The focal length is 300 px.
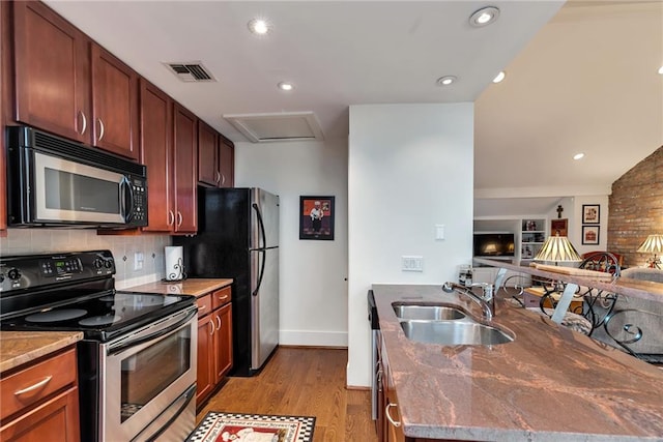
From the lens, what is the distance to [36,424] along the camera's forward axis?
1067 mm

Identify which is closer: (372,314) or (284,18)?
(284,18)

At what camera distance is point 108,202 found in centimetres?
169

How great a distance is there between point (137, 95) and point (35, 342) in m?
1.50

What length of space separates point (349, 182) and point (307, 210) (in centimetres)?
111

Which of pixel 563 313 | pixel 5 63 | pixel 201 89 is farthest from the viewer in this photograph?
pixel 201 89

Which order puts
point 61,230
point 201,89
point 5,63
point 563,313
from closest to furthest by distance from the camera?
point 5,63
point 563,313
point 61,230
point 201,89

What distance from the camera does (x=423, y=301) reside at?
1944 mm

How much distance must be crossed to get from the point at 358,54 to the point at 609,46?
352 centimetres

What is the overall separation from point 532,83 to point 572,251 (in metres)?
2.21

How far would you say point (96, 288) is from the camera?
1.91m

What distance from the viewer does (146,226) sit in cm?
198

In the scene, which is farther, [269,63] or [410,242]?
[410,242]

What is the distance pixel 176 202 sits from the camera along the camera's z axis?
238 cm

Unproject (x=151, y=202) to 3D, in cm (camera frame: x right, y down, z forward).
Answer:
(-125, -13, 210)

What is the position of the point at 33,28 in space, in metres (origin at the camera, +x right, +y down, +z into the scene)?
(-1.30, -0.84, 1.32)

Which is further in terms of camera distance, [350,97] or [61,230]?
[350,97]

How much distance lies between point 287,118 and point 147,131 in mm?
1132

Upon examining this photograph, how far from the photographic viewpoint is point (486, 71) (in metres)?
1.93

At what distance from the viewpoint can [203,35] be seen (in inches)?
61.0

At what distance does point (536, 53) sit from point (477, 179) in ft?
9.41

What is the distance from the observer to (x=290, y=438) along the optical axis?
1955 mm

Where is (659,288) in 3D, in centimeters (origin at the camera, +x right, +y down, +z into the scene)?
(109, 22, 101)
